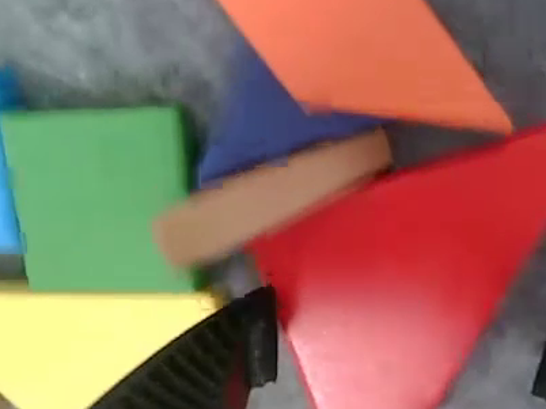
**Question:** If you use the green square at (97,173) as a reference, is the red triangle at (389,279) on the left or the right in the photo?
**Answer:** right

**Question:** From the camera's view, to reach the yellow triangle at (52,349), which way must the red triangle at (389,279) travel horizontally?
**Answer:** left

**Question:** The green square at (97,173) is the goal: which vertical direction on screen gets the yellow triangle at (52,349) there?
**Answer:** up

